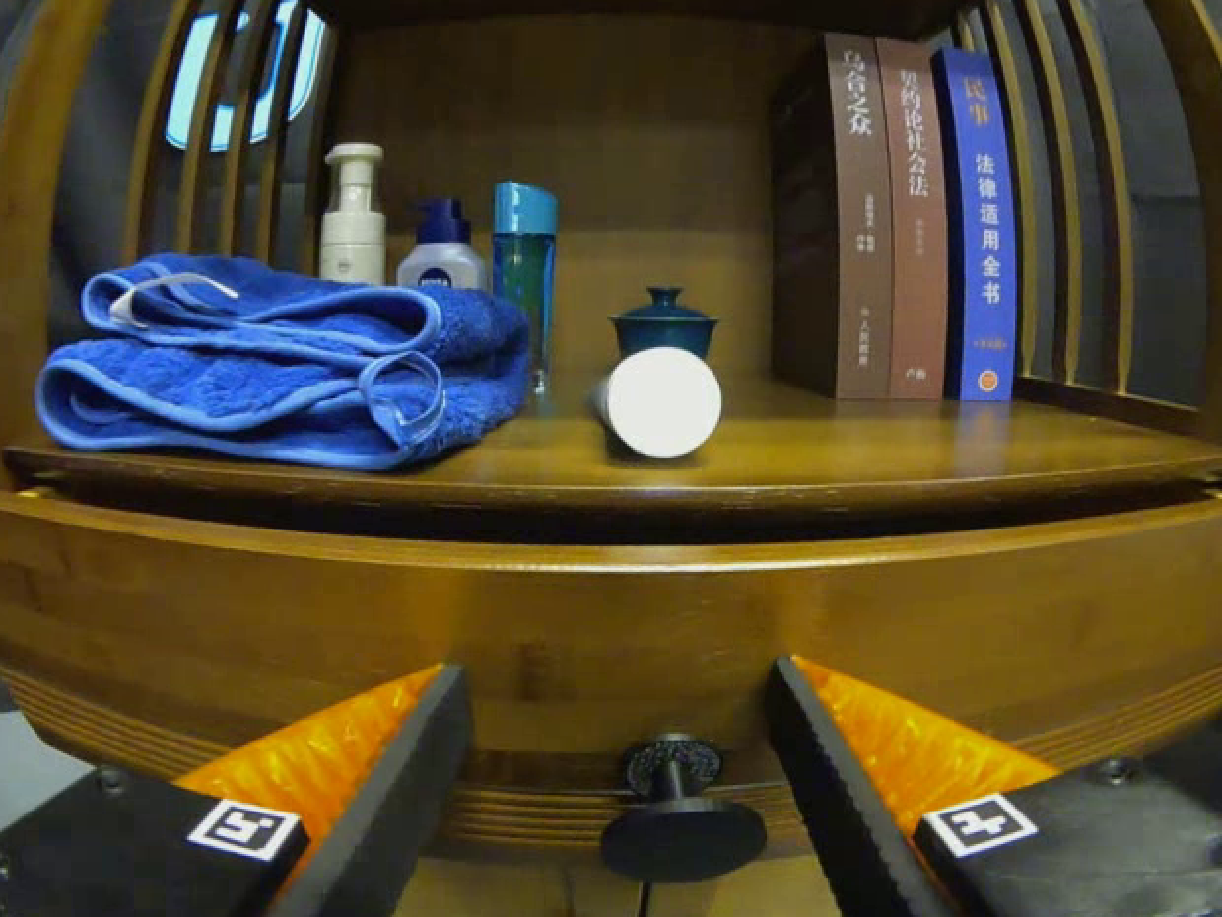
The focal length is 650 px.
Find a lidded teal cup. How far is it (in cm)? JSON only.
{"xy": [665, 322], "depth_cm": 40.3}
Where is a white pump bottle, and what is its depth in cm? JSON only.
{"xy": [351, 215], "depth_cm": 37.1}
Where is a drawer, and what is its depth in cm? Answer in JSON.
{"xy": [608, 604], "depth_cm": 13.8}
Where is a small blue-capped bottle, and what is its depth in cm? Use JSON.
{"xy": [438, 245], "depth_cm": 39.4}
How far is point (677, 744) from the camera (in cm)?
13.9
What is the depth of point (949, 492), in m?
0.181
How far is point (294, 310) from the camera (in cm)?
21.4
